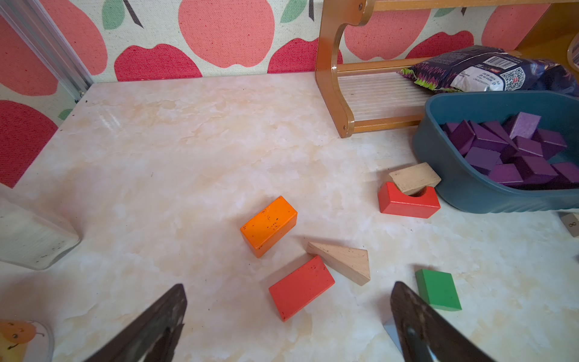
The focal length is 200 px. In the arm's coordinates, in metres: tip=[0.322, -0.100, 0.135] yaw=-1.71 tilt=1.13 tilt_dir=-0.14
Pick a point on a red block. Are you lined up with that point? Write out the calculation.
Red block: at (300, 286)
Where the gripper would land if it went straight down: (283, 316)
Error right in the picture ≈ 0.016 m
Error up in the picture ≈ 0.023 m
Picture right, in the arm's axes = (cos(yaw), sin(yaw)) = (cos(-1.71), sin(-1.71)) = (-0.139, -0.990)
Picture up, in the arm's axes = (-sin(yaw), cos(yaw)) = (0.990, -0.139)
Move = error right × picture right + error up × picture up = 0.016 × (-0.139, -0.990) + 0.023 × (0.990, -0.139) = (0.021, -0.019) m
Goal = tip + move = (0.322, -0.100) + (0.021, -0.019) = (0.343, -0.119) m
Distance to move = √(0.021² + (-0.019)²) = 0.028 m
Lined up (within 0.02 m)? 0.028 ≥ 0.02, so no
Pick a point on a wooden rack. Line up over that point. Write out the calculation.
Wooden rack: at (327, 78)
Where the gripper would land if it went straight down: (283, 316)
Error right in the picture ≈ 0.075 m
Error up in the picture ≈ 0.339 m
Picture right, in the arm's axes = (cos(yaw), sin(yaw)) = (cos(-1.71), sin(-1.71)) = (-0.139, -0.990)
Picture up, in the arm's axes = (-sin(yaw), cos(yaw)) = (0.990, -0.139)
Move = error right × picture right + error up × picture up = 0.075 × (-0.139, -0.990) + 0.339 × (0.990, -0.139) = (0.325, -0.121) m
Goal = tip + move = (0.322, -0.100) + (0.325, -0.121) = (0.647, -0.221) m
Distance to move = √(0.325² + (-0.121)²) = 0.347 m
Lined up to begin with (within 0.02 m)? 0.347 ≥ 0.02, so no
